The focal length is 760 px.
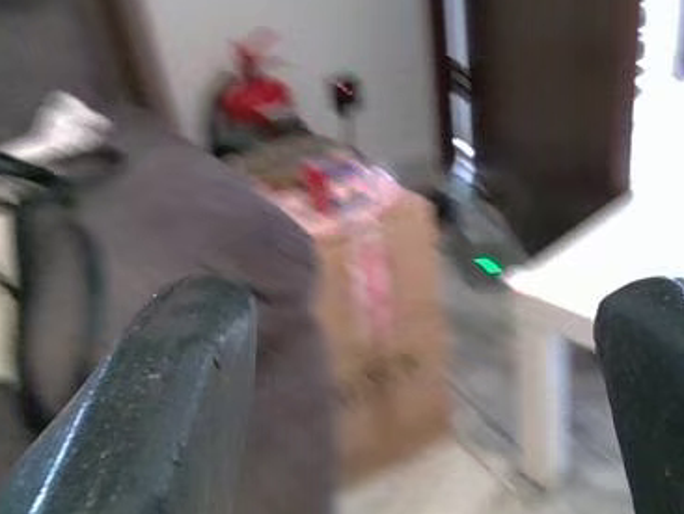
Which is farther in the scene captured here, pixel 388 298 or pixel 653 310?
pixel 388 298

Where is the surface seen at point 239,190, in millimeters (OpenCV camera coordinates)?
(-105, -68, 782)

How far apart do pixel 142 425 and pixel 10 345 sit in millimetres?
735

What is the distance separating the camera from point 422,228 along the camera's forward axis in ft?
3.301

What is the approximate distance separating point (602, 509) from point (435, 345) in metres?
0.320

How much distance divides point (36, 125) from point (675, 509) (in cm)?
101.9

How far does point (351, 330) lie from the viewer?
1.002 meters

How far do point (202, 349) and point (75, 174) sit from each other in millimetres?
834

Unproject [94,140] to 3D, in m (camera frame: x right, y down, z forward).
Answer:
(-0.307, -0.145, 0.949)

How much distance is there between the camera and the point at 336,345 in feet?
3.277

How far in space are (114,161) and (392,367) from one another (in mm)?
463

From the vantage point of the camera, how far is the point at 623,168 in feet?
3.495

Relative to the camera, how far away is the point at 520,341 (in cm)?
95.3

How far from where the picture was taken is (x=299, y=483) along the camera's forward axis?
2.657ft

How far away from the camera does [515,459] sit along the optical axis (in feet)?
3.650

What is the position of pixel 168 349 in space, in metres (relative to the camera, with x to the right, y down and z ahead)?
(-0.017, 0.009, 0.076)

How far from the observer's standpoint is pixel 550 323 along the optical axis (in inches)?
35.32

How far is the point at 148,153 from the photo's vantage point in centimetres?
87.9

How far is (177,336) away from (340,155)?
947mm

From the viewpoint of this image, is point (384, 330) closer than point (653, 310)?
No
